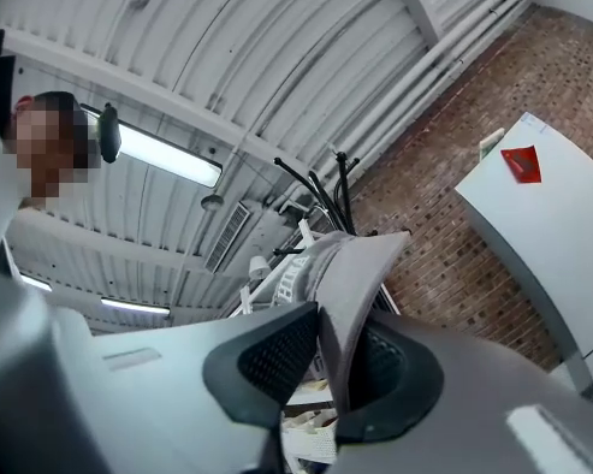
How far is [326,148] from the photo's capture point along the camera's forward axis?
5.761ft

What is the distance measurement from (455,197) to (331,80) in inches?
55.00

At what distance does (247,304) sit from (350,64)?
2303 mm

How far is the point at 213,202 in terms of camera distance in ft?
4.797

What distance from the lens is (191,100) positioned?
3.714ft

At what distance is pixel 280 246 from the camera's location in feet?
7.563

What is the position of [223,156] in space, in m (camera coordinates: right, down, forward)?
(-0.703, -0.724, 1.576)

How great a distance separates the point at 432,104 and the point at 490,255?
4.661 ft

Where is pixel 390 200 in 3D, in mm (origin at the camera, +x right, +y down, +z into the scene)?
(789, -303, 1381)

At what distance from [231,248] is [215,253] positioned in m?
0.210

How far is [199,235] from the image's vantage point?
231.8 centimetres

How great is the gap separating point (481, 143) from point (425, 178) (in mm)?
812

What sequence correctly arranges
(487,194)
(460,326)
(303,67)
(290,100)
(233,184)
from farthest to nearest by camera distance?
(233,184) → (290,100) → (303,67) → (460,326) → (487,194)

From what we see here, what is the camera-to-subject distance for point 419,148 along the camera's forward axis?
121.0cm

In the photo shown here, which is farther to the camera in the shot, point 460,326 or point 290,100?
point 290,100

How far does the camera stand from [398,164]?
135.4 cm

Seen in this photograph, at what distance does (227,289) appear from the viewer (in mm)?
3657

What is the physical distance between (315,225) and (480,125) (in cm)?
187.3

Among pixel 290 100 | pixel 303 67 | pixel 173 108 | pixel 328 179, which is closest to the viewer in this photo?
pixel 173 108

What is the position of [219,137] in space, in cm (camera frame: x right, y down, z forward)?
(-61.5, -74.1, 125.6)

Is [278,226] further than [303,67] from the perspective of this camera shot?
Yes

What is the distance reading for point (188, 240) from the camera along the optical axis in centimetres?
231.4
